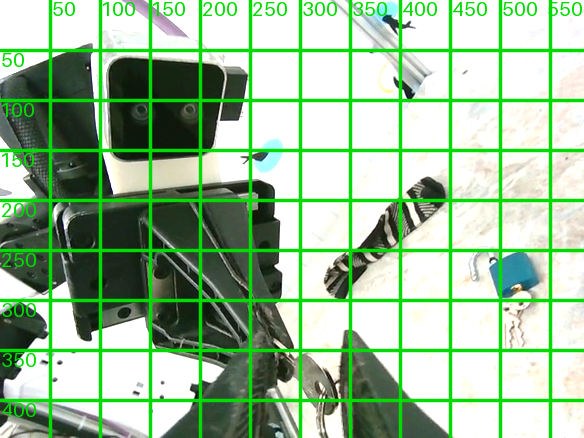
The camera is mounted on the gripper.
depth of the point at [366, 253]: 56 centimetres
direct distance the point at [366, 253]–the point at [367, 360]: 50 centimetres
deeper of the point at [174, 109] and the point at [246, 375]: the point at [174, 109]
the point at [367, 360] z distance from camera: 7 centimetres
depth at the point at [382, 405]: 6 centimetres
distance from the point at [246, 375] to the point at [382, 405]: 3 centimetres
